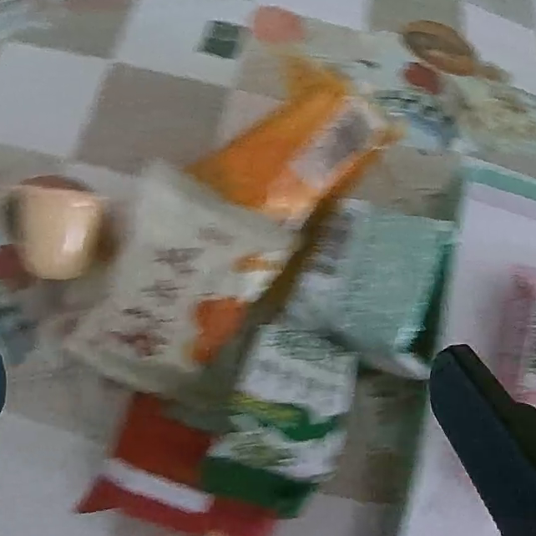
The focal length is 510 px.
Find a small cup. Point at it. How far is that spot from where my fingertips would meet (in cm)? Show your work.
Where the fingertips would meet: pixel (213, 336), depth ≈ 13.1 cm
Small cup: pixel (56, 219), depth ≈ 20.0 cm
Forward = object depth - fingertip depth = 20.0 - 13.1 = 6.9 cm
Right of the fingertips ≈ -6.3 cm
Down from the fingertips ≈ -2.8 cm
Total distance = sqrt(forward^2 + right^2 + down^2) = sqrt(6.9^2 + (-6.3)^2 + (-2.8)^2) = 9.8 cm
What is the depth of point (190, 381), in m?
0.194
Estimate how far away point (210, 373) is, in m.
0.195
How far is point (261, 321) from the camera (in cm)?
20.6
